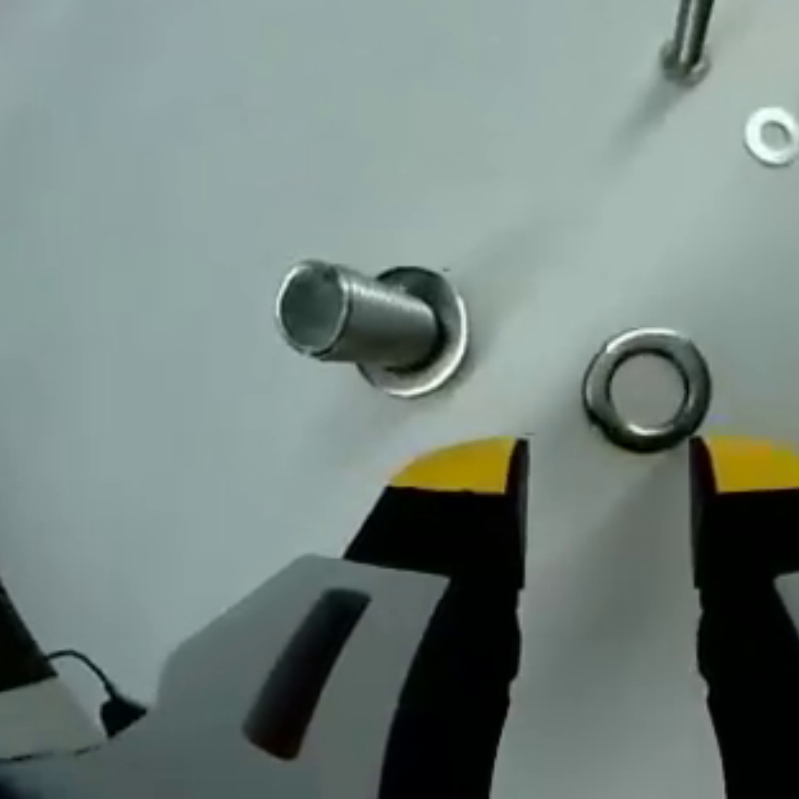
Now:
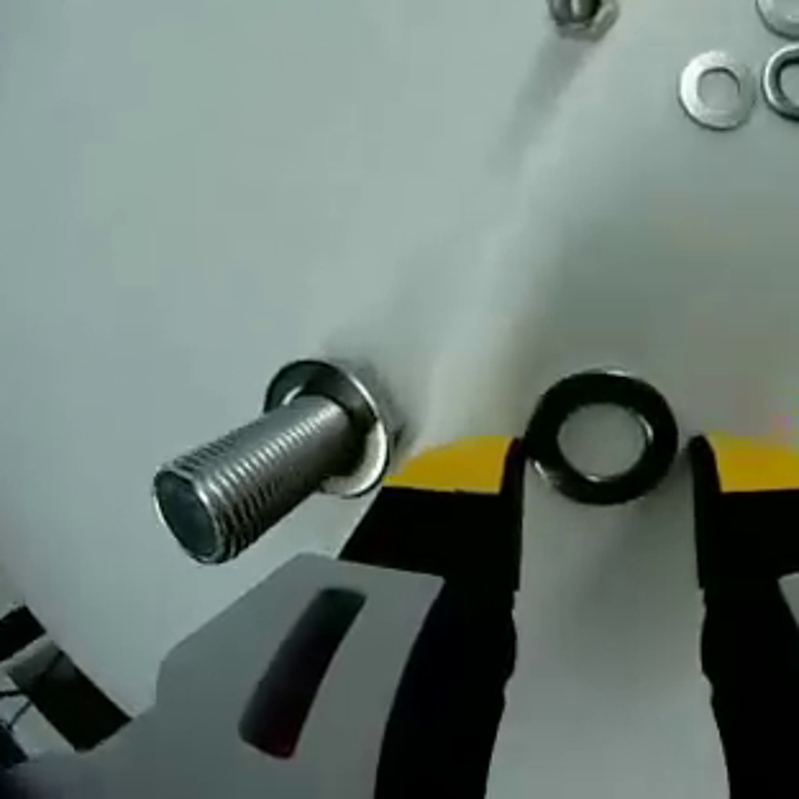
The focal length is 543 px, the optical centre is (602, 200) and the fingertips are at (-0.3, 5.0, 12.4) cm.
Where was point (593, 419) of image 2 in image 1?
[644, 370]
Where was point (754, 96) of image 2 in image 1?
out of view
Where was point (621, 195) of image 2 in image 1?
[692, 201]
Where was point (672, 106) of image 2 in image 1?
[739, 143]
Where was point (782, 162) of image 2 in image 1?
out of view
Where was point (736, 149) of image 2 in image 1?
[782, 184]
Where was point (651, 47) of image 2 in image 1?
[730, 98]
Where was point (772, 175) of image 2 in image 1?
out of view
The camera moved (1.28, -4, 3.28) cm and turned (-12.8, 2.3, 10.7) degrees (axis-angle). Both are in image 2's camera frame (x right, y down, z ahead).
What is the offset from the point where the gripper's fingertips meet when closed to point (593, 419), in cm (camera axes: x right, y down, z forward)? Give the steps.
Match in image 1: (644, 370)
Lens distortion: small
Corrected for the turn = (644, 370) rotated by (12.8, -2.3, -10.7) degrees = (639, 236)
Disparity in y = 236 − 419 = -183 px
Pixels from centre = 236 − 200 = 36 px
Depth = (focal length × move down − pixels from centre × move ahead) ÷ disparity = (543 × (-4) − 36 × 3.28) ÷ (-183) = (-2172 − 118.08) ÷ (-183) = -2290.08 ÷ (-183) = 12.5 cm
Right of the camera ≈ -0.2 cm
Down from the camera ≈ 5.4 cm
Offset = (right, down, depth) − fingertips = (-0.2, 5.4, 12.5) − (-0.3, 5.0, 12.4) = (0.1, 0.4, 0.1) cm
Would the fingertips close on that exact spot? yes
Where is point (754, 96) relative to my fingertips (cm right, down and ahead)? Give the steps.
Match in image 1: out of view, so can't triangulate
Depth by eye ≈ 13.0 cm
Right of the camera ≈ 3.8 cm
Down from the camera ≈ -2.6 cm
Offset = (right, down, depth) − fingertips = (3.8, -2.6, 13.0) − (-0.3, 5.0, 12.4) = (4.1, -7.6, 0.6) cm
Would the fingertips close on that exact spot? no
